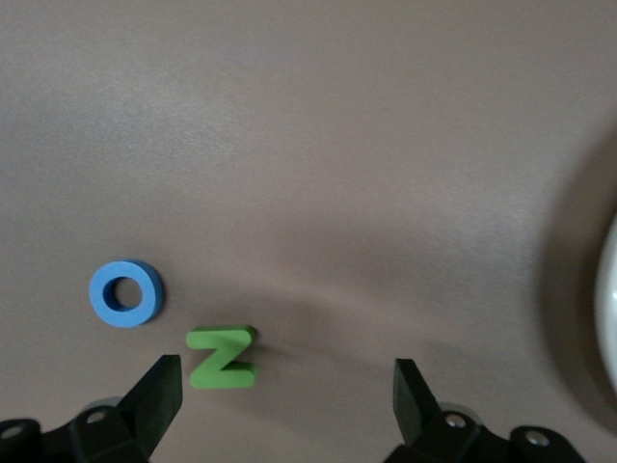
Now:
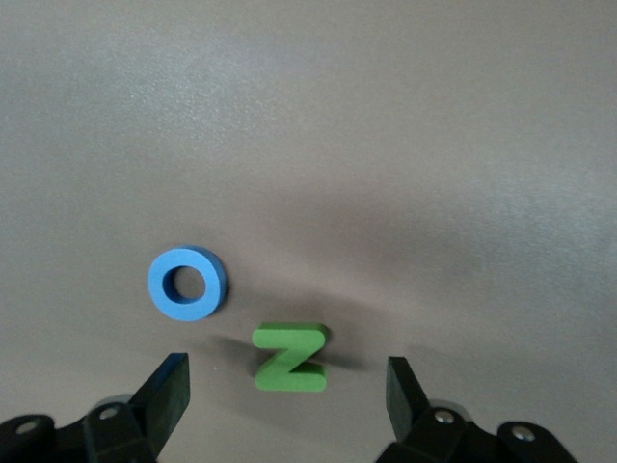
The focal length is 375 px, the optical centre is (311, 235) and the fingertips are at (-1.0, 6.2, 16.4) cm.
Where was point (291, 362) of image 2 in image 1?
[222, 361]
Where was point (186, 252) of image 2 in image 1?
[125, 264]
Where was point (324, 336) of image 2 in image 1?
[250, 336]
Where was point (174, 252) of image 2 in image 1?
[113, 264]
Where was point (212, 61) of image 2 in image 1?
[145, 98]
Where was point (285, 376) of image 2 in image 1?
[217, 374]
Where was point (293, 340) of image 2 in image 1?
[223, 340]
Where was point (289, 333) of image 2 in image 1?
[219, 334]
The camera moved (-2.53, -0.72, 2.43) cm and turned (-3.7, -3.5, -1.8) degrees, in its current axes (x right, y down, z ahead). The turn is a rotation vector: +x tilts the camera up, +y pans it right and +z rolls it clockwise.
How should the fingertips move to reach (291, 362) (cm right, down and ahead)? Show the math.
Same point in image 1: (222, 361)
Lens distortion: small
Corrected for the turn = (222, 361) rotated by (3.7, 3.5, 1.8) degrees = (244, 331)
Parallax in x = 244 − 291 = -47 px
Pixels from centre = 244 − 311 = -67 px
Depth = (focal length × move right − pixels from centre × move ahead) / parallax = (375 × (-2.53) − (-67) × 2.43) / (-47) = (-948.75 − (-162.81)) / (-47) = -785.94 / (-47) = 16.7 cm
Right of the camera = (x − centre x) × depth / focal length = (291 − 311) × 16.7 / 375 = -0.9 cm
Down from the camera = (y − centre y) × depth / focal length = (362 − 235) × 16.7 / 375 = 5.7 cm
From the fingertips = (right, down, depth) − fingertips = (-0.9, 5.7, 16.7) − (-1.0, 6.2, 16.4) = (0.1, -0.5, 0.3) cm
Is that point where the fingertips would close? yes
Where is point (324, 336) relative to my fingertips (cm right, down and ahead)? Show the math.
Same point in image 1: (250, 336)
Lens distortion: small
Corrected for the turn = (250, 336) rotated by (3.7, 3.5, 1.8) degrees = (271, 308)
Parallax in x = 271 − 324 = -53 px
Pixels from centre = 271 − 311 = -40 px
Depth = (focal length × move right − pixels from centre × move ahead) / parallax = (375 × (-2.53) − (-40) × 2.43) / (-53) = (-948.75 − (-97.2)) / (-53) = -851.55 / (-53) = 16.1 cm
Right of the camera = (x − centre x) × depth / focal length = (324 − 311) × 16.1 / 375 = 0.6 cm
Down from the camera = (y − centre y) × depth / focal length = (336 − 235) × 16.1 / 375 = 4.3 cm
From the fingertips = (right, down, depth) − fingertips = (0.6, 4.3, 16.1) − (-1.0, 6.2, 16.4) = (1.6, -1.9, -0.3) cm
Is that point where the fingertips would close? no
